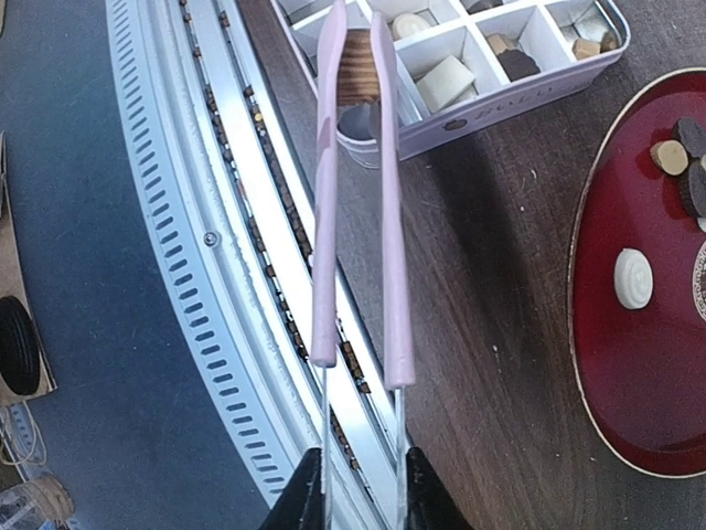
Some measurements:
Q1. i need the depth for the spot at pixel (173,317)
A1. 25.5 centimeters

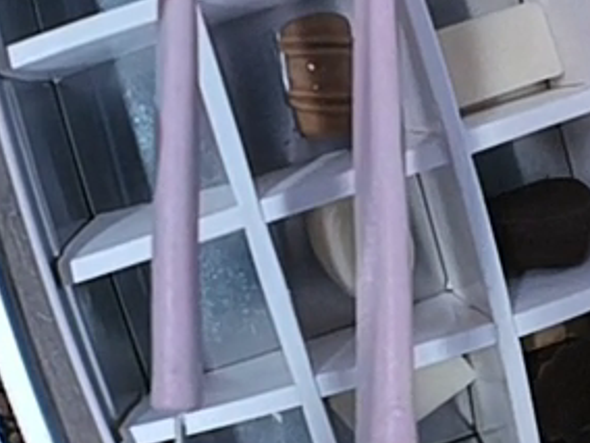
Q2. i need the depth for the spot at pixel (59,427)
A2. 20.2 centimeters

